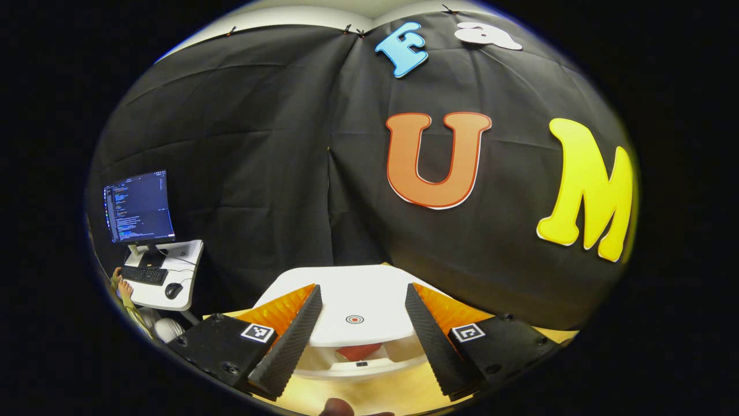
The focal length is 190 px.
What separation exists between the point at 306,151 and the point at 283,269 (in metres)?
0.62

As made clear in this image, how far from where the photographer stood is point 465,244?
40.3 centimetres

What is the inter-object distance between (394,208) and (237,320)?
500mm

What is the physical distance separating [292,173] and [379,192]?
0.36 m

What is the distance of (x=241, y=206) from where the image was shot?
0.64 metres

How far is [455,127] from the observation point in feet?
1.20

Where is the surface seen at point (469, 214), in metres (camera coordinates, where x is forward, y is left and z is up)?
(0.387, -0.234, -0.001)

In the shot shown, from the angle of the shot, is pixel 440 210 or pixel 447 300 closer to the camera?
pixel 447 300

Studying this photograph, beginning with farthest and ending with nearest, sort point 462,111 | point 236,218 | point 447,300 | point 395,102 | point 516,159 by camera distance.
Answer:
point 236,218
point 395,102
point 462,111
point 516,159
point 447,300

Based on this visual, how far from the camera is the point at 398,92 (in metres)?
0.46

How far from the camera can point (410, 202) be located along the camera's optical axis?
1.613ft

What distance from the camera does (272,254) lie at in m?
0.75

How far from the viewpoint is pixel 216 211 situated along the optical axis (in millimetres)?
606

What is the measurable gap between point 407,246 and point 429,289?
0.41 meters

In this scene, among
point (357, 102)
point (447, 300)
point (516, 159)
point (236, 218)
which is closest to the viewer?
point (447, 300)

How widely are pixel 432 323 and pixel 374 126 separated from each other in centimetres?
59.9

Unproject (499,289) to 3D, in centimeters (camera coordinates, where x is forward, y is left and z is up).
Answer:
(34.8, -33.6, -22.0)

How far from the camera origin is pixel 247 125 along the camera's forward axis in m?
0.53

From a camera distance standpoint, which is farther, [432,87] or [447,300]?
[432,87]

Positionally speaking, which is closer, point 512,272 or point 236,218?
point 512,272

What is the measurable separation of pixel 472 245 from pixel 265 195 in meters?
0.74

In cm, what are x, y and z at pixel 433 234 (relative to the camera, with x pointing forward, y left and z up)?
(46.2, -17.0, -6.1)

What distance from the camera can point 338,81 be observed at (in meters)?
0.58
